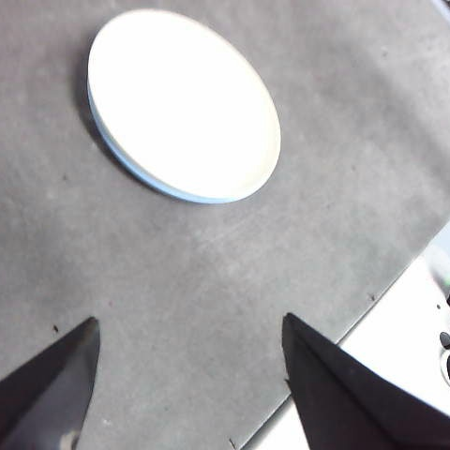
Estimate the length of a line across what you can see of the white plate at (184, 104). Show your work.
True span ≈ 21.3 cm
Edge pixels: (101, 29), (260, 188)
Span in pixels = √((260 - 101)² + (188 - 29)²) = 225 px
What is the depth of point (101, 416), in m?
0.298
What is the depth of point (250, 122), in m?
0.473
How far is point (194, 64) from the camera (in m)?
0.472
